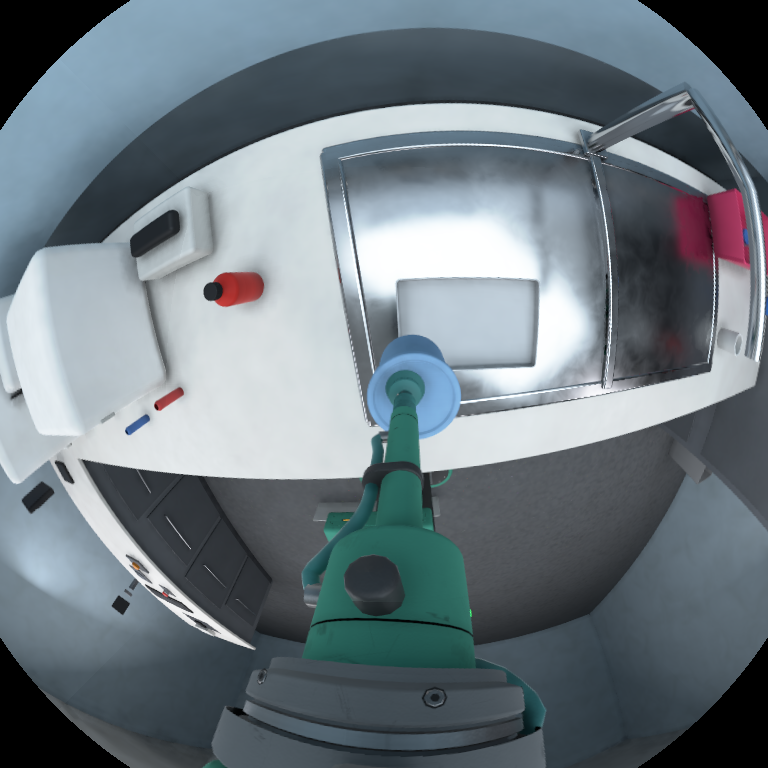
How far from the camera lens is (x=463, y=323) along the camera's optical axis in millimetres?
454

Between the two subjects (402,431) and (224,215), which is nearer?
(402,431)

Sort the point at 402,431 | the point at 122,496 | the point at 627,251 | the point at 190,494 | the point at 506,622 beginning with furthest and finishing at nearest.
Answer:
the point at 506,622, the point at 190,494, the point at 122,496, the point at 627,251, the point at 402,431

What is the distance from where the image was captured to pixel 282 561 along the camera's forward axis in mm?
2243

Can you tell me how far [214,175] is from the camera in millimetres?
368

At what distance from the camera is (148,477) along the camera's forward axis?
1317mm

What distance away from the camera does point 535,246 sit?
393 millimetres

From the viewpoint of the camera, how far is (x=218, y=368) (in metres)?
0.518

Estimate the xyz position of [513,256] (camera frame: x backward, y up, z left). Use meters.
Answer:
(-0.405, 0.218, -0.221)

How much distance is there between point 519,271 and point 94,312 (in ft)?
2.603

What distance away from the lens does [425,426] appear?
0.242 metres

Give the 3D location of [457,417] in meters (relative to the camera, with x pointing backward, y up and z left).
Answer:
(-0.520, -0.065, -0.142)

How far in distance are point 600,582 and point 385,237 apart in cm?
482.7

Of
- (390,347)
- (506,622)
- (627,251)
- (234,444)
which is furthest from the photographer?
(506,622)

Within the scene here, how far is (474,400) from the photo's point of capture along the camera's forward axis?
50.3cm

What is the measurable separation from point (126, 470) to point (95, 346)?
4.891 feet

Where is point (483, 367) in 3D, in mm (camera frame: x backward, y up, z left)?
(-467, 29, -175)

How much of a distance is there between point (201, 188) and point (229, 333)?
1.061 feet

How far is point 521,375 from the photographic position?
480 millimetres

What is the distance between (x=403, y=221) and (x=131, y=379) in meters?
0.612

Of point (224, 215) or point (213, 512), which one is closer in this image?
point (224, 215)

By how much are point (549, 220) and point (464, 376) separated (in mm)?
335

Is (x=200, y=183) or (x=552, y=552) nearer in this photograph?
(x=200, y=183)
